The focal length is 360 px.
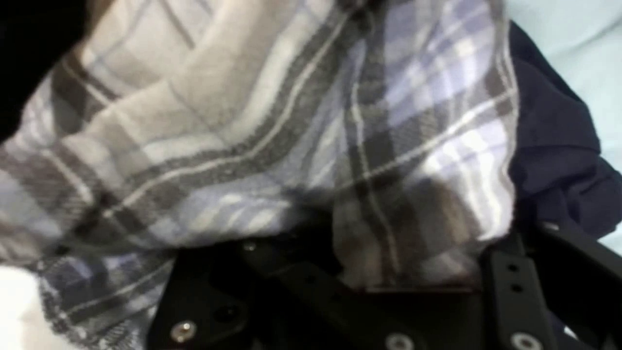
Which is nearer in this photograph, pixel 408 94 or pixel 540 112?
pixel 408 94

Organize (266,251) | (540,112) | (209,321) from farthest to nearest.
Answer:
(540,112) → (266,251) → (209,321)

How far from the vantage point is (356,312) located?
7.8 centimetres

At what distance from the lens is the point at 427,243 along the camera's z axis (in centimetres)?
9.2

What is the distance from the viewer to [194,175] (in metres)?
0.088

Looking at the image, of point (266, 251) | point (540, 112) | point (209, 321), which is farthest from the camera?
point (540, 112)

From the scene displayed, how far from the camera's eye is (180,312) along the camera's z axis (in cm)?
8.6

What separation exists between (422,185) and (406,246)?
0.66 inches

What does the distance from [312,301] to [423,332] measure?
26 mm

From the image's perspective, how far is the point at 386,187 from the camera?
0.314 ft

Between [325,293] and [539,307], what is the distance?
0.160ft

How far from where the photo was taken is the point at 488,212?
0.096 meters

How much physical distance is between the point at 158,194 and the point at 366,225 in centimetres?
5.4

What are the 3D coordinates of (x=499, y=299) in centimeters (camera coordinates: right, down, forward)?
(4.2, 2.8, 8.1)

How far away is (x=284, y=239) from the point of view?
10.5 cm

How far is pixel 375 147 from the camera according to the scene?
9.5 centimetres

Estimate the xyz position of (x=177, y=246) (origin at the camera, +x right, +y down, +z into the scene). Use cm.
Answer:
(-3.6, 1.9, 9.4)

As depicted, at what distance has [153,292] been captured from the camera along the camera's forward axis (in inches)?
3.64

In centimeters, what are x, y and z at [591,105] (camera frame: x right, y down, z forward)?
(15.1, -3.9, 19.4)

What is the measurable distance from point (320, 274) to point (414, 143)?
4.3 centimetres

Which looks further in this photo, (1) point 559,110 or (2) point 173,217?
(1) point 559,110

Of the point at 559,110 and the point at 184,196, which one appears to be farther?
the point at 559,110

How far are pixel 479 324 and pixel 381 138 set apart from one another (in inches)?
2.01
